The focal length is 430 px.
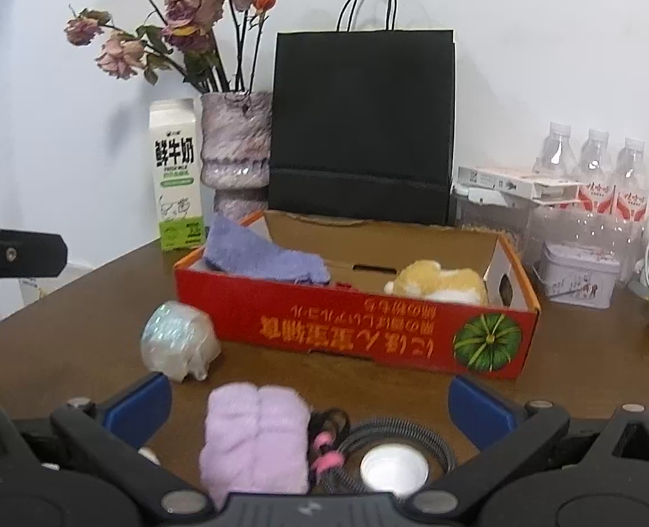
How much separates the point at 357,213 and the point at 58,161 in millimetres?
800

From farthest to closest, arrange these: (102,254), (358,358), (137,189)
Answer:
(102,254) > (137,189) > (358,358)

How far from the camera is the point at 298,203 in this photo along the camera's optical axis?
0.600 metres

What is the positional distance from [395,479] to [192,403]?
167 mm

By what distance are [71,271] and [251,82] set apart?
73.1cm

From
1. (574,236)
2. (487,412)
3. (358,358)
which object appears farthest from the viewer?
(574,236)

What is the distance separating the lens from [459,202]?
1.737 feet

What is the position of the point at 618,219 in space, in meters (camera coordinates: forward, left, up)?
(0.504, -0.421, 0.066)

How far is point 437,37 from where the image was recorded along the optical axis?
0.458 meters

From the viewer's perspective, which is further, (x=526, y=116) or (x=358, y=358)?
(x=526, y=116)

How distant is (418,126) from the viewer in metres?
0.509

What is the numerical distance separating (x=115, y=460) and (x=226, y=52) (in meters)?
0.743

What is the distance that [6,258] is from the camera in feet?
0.397

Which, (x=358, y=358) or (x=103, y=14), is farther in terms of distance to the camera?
(x=103, y=14)

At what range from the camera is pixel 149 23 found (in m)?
0.696

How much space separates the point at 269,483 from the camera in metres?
0.189

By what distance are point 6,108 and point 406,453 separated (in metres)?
1.306

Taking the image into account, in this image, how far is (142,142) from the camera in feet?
2.602

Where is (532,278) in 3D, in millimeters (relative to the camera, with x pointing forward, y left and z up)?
(551, -293, -19)

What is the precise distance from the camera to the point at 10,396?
0.285m

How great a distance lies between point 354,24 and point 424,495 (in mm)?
677

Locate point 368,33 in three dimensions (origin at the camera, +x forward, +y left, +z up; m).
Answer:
(0.499, -0.059, 0.301)

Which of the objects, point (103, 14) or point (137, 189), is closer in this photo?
point (103, 14)
